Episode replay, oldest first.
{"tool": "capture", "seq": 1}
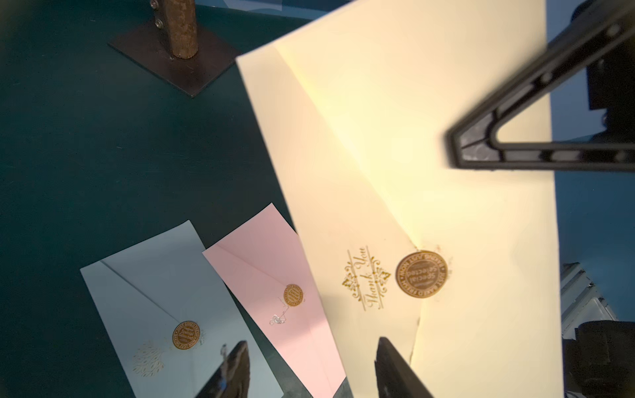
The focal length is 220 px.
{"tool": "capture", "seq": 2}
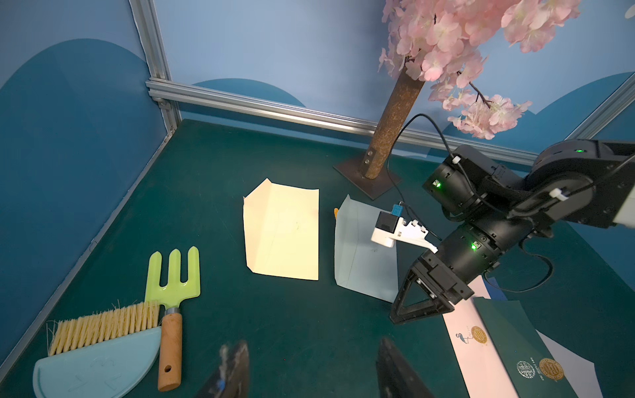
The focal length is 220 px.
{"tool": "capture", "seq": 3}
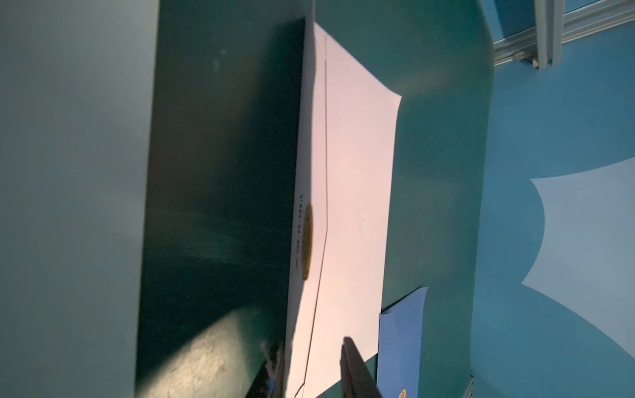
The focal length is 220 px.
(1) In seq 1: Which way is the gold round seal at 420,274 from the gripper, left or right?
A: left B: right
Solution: B
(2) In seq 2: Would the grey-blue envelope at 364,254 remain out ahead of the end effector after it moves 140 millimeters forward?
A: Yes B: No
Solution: A
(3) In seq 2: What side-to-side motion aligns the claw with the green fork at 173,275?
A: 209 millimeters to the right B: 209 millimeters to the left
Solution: B
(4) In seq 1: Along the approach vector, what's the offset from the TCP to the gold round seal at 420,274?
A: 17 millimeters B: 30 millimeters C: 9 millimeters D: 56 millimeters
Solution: B
